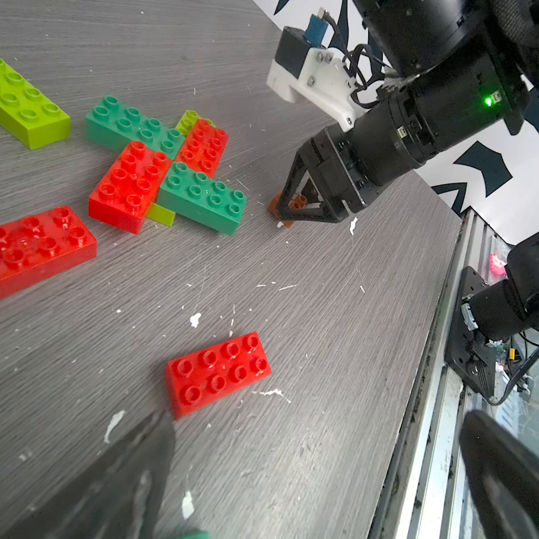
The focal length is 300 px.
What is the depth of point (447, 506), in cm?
26.4
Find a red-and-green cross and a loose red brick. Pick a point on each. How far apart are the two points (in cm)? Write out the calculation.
Red-and-green cross: pixel (161, 168), depth ≈ 23.7 cm
Loose red brick: pixel (218, 371), depth ≈ 19.9 cm
Gap across the image ≈ 14.7 cm
Depth gap = 23.7 − 19.9 = 3.8 cm
Total distance = √(gap across the image² + depth gap²) = √(14.7² + 3.8²) = 15.2 cm
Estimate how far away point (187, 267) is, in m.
0.25
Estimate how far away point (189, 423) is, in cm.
19.2
